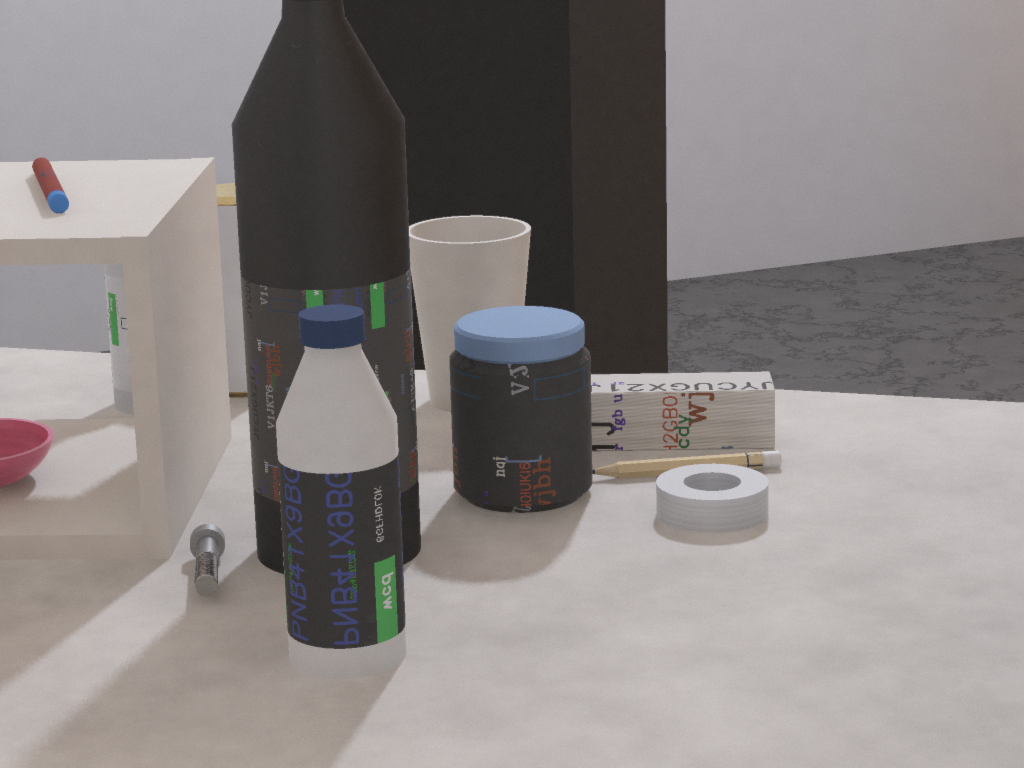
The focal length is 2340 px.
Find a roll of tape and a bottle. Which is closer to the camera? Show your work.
Roll of tape: pixel (712, 498), depth: about 126.6 cm
Bottle: pixel (340, 505), depth: about 107.0 cm
Depths: 107.0 < 126.6
Closer to the camera: bottle
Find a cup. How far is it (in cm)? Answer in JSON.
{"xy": [462, 282], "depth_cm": 145.8}
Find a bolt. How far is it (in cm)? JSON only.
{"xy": [207, 557], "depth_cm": 121.0}
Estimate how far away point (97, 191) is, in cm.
131.8
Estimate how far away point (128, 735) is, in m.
1.040
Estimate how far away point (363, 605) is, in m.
1.086
